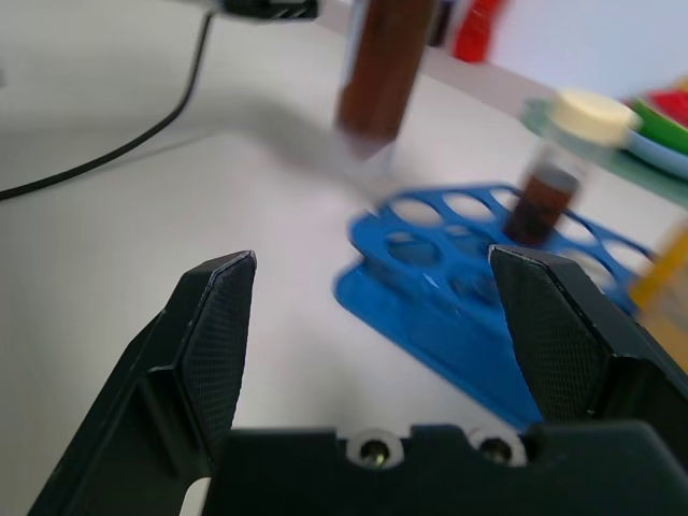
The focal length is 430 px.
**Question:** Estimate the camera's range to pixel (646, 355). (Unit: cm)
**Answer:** 6.0 cm

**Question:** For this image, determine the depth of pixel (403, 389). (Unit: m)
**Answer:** 0.190 m

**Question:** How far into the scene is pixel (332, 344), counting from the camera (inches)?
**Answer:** 8.0 in

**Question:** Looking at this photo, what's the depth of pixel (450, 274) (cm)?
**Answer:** 19.7 cm

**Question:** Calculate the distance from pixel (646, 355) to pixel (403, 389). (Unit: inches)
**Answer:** 5.4 in

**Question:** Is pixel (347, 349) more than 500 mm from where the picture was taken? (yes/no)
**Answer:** No

